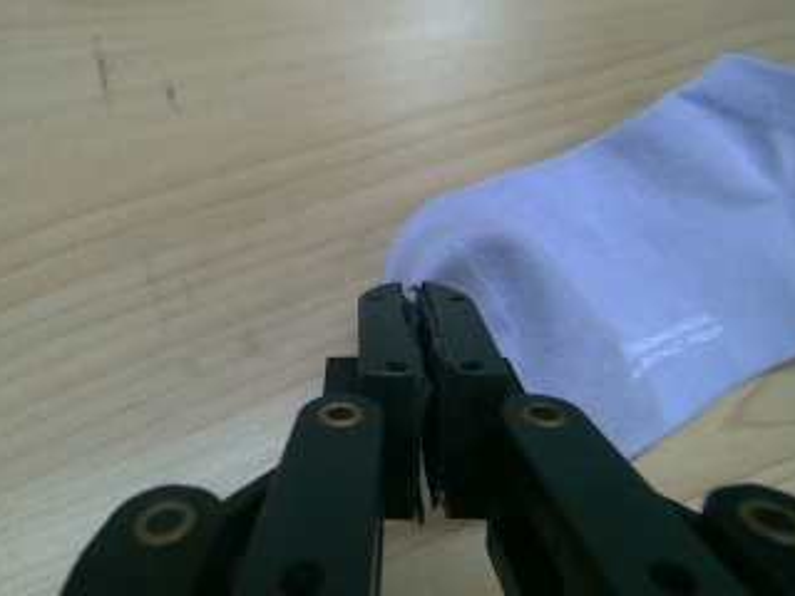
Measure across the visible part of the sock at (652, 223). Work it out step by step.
Actual span ≈ 8.7 cm
Edges: (607, 131), (732, 385)
Span in pixels = √((732 − 607)² + (385 − 131)²) = 283 px
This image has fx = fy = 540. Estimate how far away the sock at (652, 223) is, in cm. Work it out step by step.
Distance = focal length × actual span ÷ span in pixels = 540 × 8.7 ÷ 283 = 16.6 cm
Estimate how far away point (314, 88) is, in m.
0.195
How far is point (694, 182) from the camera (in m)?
0.170
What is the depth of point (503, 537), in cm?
7.5
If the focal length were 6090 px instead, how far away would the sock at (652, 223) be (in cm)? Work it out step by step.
Distance = focal length × actual span ÷ span in pixels = 6090 × 8.7 ÷ 283 = 187.2 cm
